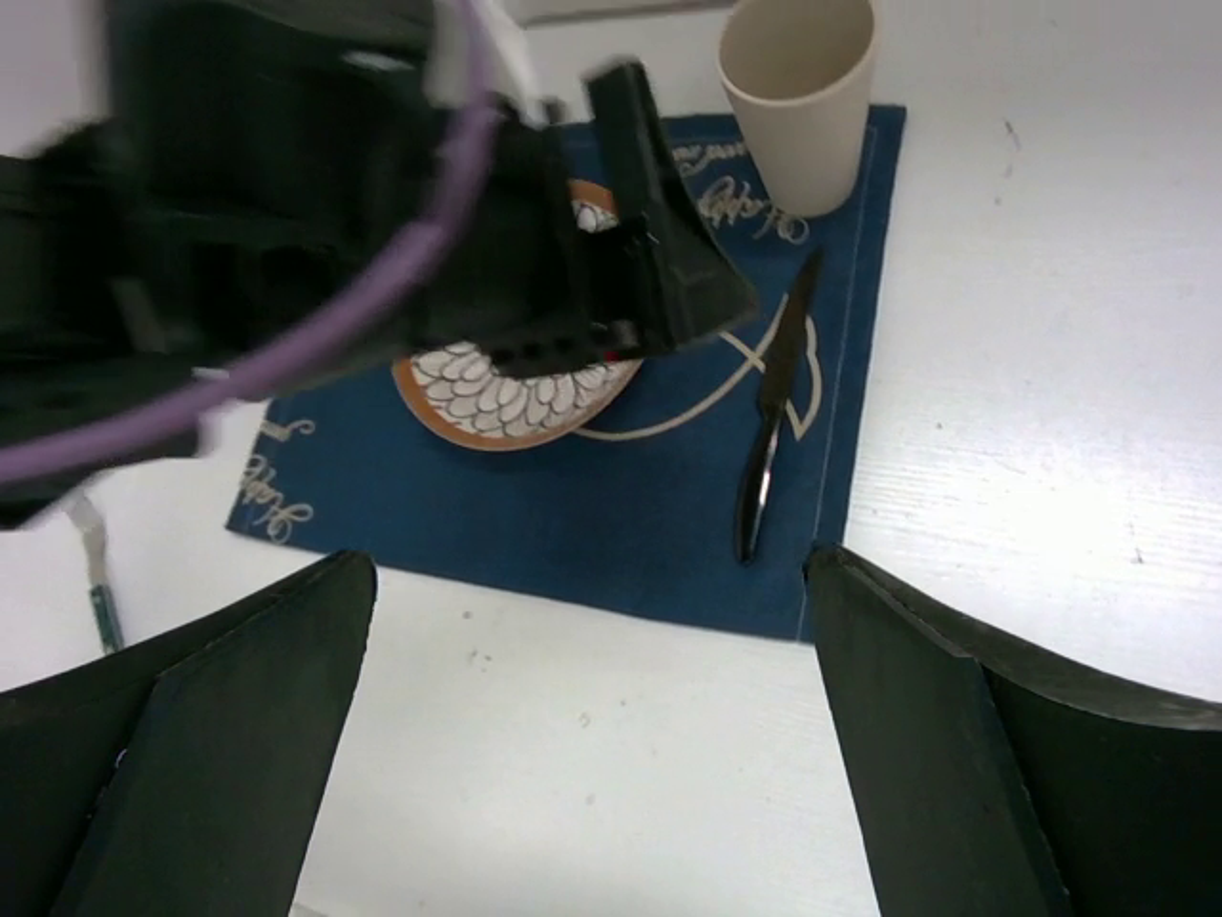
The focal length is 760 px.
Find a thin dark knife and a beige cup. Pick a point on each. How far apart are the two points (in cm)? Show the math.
Thin dark knife: at (787, 348), depth ≈ 48.5 cm
Beige cup: at (795, 58), depth ≈ 44.7 cm
Gap across the image ≈ 16.8 cm
Depth gap = 48.5 - 44.7 = 3.8 cm
Total distance = √(gap across the image² + depth gap²) = √(16.8² + 3.8²) = 17.2 cm
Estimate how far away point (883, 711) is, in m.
0.11
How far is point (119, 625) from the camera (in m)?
0.60
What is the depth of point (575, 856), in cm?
44.4
